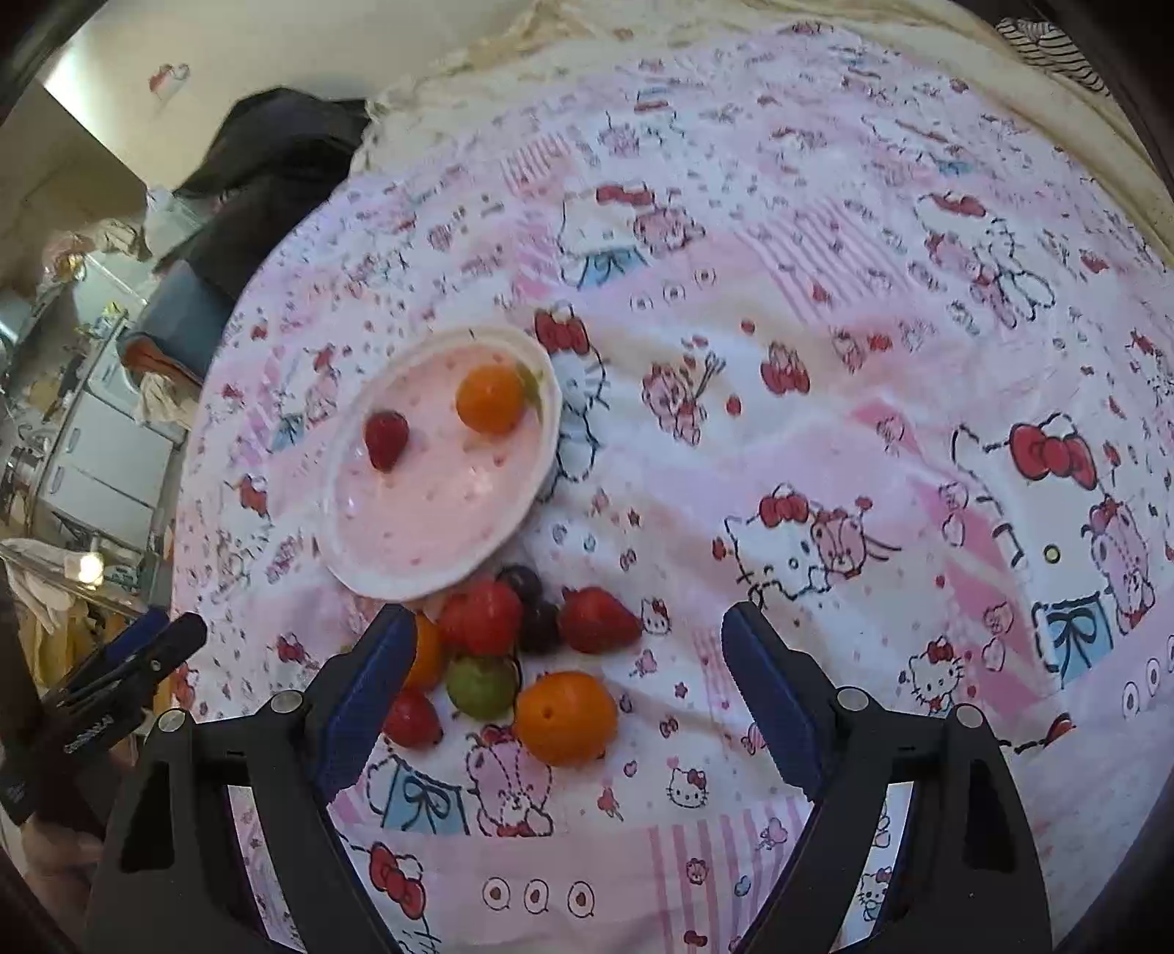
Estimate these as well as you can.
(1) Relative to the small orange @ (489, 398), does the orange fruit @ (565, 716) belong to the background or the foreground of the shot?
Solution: The foreground.
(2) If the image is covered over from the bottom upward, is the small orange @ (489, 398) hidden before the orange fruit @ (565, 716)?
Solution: No.
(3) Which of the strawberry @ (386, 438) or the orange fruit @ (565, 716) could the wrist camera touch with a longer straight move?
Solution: The strawberry.
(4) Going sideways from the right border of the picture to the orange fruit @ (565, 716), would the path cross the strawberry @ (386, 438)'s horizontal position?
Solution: No.
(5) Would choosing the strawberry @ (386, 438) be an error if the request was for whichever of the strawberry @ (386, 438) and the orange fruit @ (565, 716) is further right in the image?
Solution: Yes.
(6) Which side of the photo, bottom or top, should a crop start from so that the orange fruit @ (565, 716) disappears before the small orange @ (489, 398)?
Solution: Bottom.
